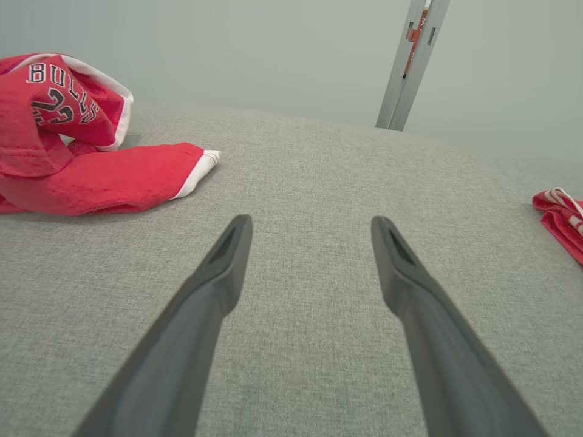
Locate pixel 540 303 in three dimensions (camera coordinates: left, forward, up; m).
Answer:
(-0.188, 0.213, -0.065)

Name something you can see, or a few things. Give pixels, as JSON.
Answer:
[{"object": "jersey", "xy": [48, 134]}]

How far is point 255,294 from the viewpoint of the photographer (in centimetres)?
19.9

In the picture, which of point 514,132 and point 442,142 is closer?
point 442,142

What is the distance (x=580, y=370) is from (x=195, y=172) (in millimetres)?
321

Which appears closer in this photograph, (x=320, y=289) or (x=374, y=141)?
(x=320, y=289)

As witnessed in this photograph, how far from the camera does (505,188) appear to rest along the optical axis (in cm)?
33.2

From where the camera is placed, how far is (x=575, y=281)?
23.2cm

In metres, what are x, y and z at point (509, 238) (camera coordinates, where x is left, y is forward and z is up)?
(-0.201, 0.261, -0.018)

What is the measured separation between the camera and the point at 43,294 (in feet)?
0.61

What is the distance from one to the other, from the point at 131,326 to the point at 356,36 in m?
0.70

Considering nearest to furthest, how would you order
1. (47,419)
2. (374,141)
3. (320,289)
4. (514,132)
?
1. (47,419)
2. (320,289)
3. (374,141)
4. (514,132)

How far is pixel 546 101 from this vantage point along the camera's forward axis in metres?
0.68

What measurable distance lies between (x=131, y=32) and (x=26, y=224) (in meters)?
0.63

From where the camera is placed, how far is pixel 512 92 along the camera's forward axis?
0.68 meters

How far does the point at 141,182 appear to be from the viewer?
237mm

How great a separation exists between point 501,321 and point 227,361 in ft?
0.61

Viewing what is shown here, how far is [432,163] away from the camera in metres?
0.36
